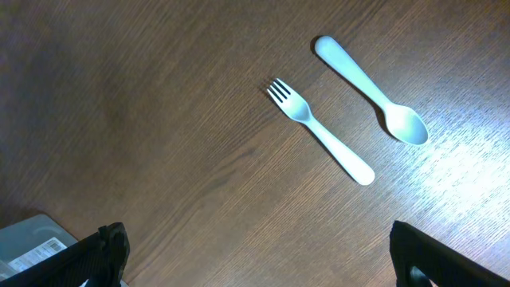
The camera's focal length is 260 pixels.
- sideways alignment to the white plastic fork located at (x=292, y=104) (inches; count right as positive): +1.7
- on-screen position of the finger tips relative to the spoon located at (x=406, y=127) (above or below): below
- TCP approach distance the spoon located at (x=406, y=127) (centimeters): 19.5
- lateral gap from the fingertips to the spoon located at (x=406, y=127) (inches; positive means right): +6.6
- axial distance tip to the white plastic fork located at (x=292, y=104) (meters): 0.212
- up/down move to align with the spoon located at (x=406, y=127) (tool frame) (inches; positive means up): -1.2
